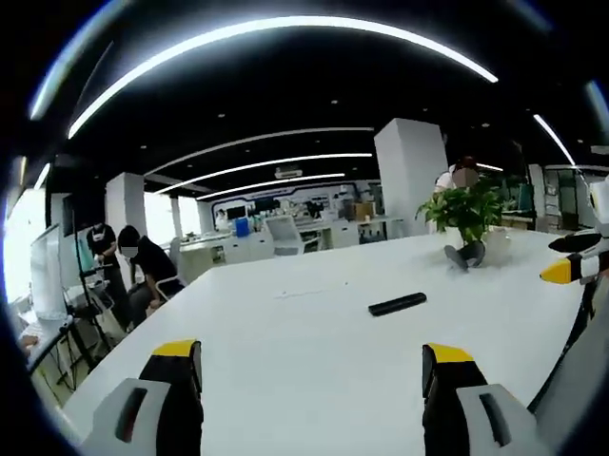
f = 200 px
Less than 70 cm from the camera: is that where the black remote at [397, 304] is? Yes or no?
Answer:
yes
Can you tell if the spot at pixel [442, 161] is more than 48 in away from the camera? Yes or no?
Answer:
yes
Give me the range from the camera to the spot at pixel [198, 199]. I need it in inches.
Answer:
167.8 in
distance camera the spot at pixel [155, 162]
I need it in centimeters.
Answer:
256.5 cm
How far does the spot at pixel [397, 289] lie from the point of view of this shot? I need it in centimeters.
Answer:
52.2 cm
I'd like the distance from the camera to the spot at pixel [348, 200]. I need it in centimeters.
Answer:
347.7 cm
